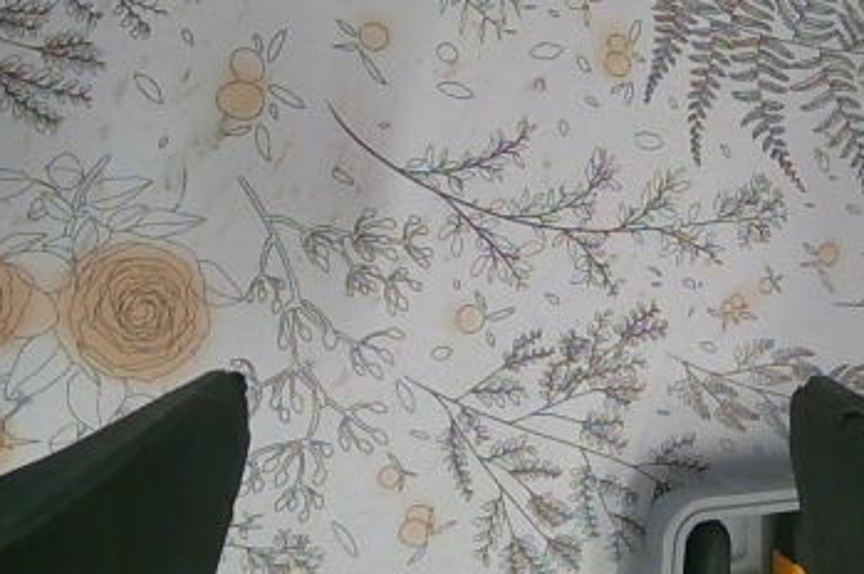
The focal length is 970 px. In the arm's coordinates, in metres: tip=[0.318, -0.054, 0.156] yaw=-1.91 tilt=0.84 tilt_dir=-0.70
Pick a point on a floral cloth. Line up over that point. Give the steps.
Floral cloth: pixel (518, 65)
Going straight down, the gripper lands at: (337, 283)
Offset right in the image ~ 0.056 m
Offset up in the image ~ 0.066 m
Image right, in the arm's axes = (cos(yaw), sin(yaw)) = (cos(-1.91), sin(-1.91)) = (-0.333, -0.943)
Image up, in the arm's axes = (-sin(yaw), cos(yaw)) = (0.943, -0.333)
Move = offset right * image right + offset up * image up = 0.056 * (-0.333, -0.943) + 0.066 * (0.943, -0.333) = (0.044, -0.075) m
Target = tip + move = (0.318, -0.054) + (0.044, -0.075) = (0.362, -0.129) m
Distance to move = sqrt(0.044**2 + (-0.075)**2) = 0.087 m
Already lined up (within 0.02 m)? 0.087 >= 0.02, so no
